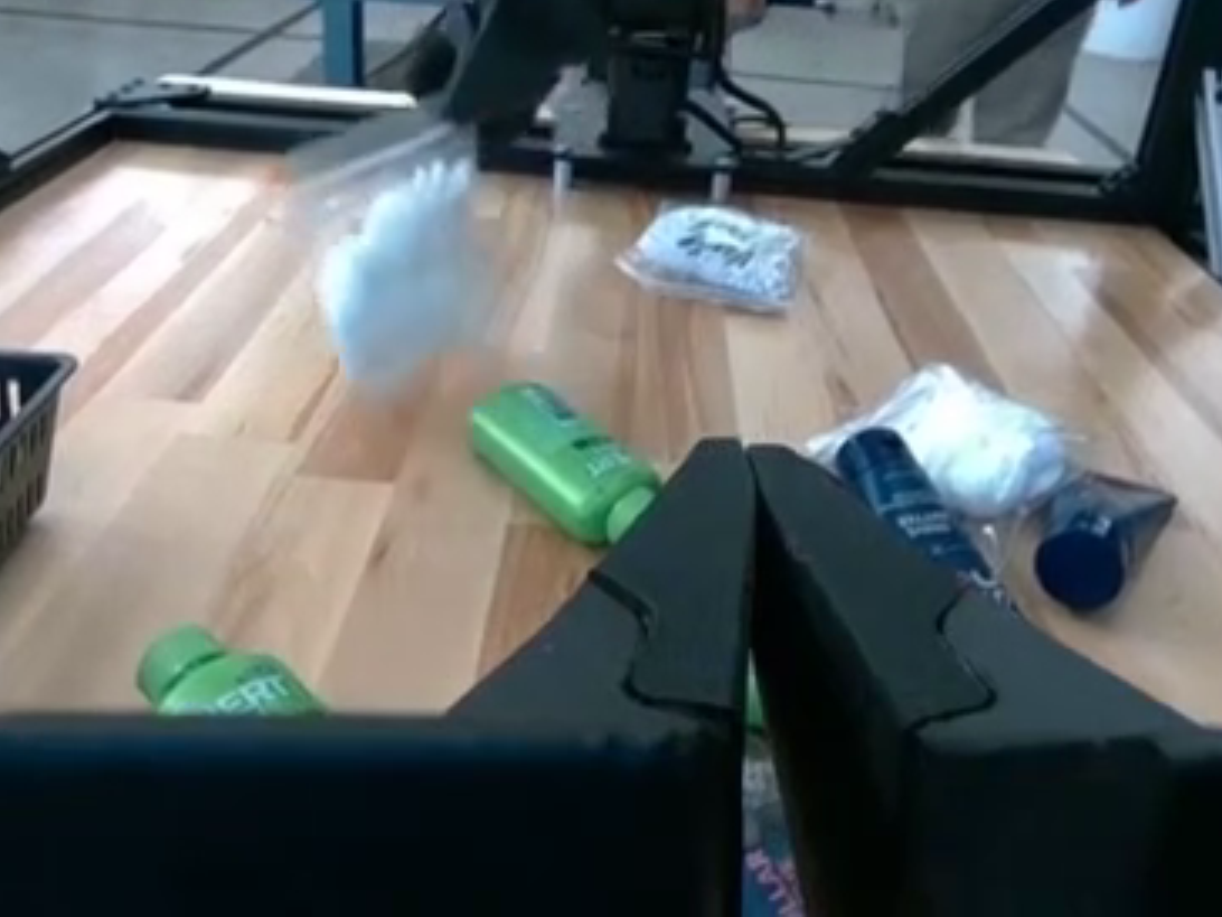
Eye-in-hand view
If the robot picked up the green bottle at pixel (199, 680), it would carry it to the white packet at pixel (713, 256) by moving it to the right in the frame.
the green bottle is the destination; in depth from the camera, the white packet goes closer
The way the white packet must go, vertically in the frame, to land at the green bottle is down.
